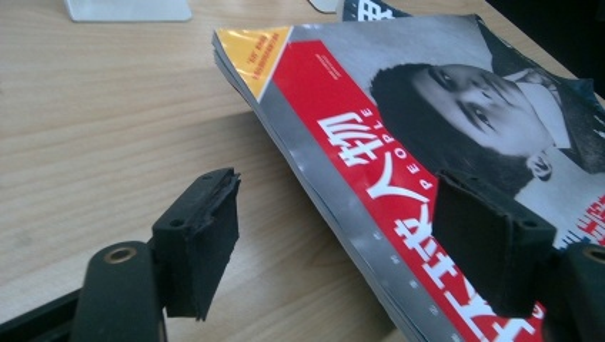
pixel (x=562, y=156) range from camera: 20.2 cm
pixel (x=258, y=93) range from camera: 15.1 cm
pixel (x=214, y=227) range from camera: 7.9 cm
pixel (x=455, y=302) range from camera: 12.2 cm
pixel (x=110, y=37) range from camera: 21.8 cm
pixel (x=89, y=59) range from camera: 20.3 cm
